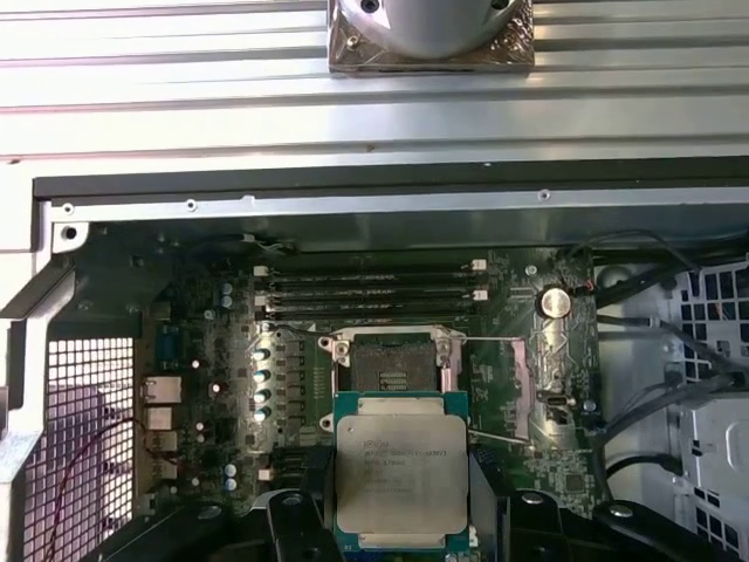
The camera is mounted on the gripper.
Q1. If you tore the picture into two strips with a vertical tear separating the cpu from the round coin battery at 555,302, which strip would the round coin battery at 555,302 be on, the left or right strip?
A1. right

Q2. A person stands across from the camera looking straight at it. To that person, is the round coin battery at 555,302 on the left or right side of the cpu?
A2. left

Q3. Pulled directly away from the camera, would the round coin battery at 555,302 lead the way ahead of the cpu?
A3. yes

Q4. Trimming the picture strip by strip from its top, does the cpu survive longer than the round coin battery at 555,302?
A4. yes

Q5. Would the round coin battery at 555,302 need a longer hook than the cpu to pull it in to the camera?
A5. yes

